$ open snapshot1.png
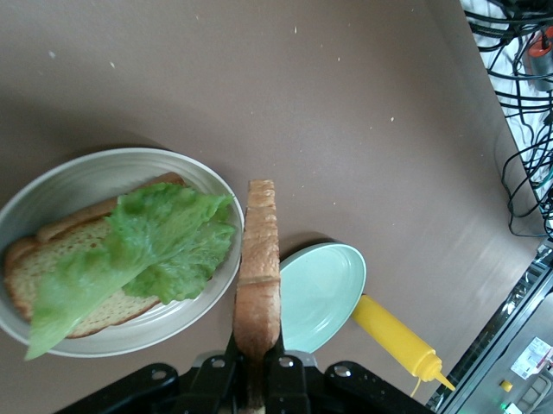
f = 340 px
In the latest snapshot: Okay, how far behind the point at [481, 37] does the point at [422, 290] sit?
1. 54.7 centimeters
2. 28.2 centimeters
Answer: 2. 28.2 centimeters
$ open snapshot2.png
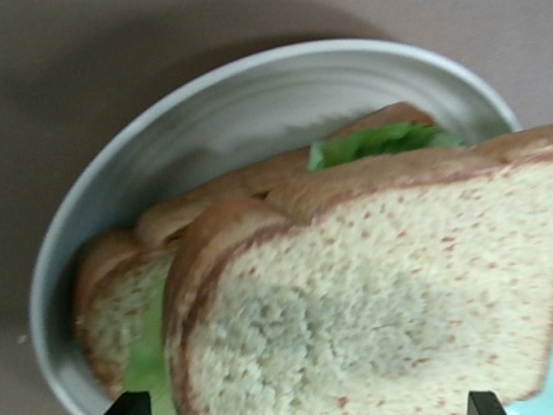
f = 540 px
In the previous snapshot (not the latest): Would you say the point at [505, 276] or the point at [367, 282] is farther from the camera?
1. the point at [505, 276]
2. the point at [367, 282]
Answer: 1. the point at [505, 276]
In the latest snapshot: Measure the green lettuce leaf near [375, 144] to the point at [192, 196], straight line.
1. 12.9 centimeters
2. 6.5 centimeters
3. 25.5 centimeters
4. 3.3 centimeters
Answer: 2. 6.5 centimeters
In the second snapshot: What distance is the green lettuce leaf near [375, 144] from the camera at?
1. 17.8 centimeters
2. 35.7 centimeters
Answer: 1. 17.8 centimeters
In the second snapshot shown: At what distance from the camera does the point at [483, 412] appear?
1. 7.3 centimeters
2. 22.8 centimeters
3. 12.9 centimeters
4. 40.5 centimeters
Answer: 3. 12.9 centimeters
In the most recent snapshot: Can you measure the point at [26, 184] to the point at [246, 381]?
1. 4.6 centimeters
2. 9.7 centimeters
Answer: 2. 9.7 centimeters
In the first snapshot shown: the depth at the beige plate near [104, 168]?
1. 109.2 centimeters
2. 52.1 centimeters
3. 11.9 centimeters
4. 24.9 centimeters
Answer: 4. 24.9 centimeters
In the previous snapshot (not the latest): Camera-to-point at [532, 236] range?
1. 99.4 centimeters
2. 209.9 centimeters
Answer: 1. 99.4 centimeters
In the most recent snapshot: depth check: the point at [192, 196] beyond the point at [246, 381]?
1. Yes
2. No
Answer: 1. Yes
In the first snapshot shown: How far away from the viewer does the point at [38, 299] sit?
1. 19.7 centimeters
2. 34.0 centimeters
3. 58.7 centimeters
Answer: 1. 19.7 centimeters
